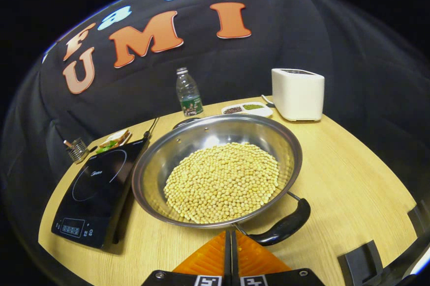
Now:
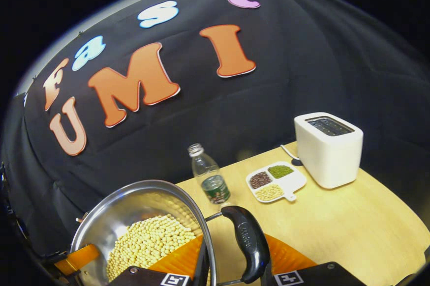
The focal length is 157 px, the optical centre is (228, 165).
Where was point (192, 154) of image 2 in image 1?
[178, 72]
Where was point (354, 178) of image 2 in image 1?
[318, 118]
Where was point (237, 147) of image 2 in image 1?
[223, 94]
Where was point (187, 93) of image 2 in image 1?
[188, 46]
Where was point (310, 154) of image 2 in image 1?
[278, 92]
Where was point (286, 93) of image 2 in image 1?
[275, 57]
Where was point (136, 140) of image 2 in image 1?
[136, 79]
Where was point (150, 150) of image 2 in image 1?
[146, 89]
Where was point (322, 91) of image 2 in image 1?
[311, 62]
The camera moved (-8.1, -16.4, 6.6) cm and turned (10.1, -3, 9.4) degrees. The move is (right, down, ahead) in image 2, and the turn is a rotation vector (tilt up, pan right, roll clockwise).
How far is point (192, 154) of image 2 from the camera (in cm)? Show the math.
In image 1: (178, 72)
Lens distortion: too large to triangulate
Depth ~ 31.8 cm
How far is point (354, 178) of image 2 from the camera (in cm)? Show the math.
In image 1: (318, 118)
Lens distortion: too large to triangulate
Depth ~ 31.3 cm
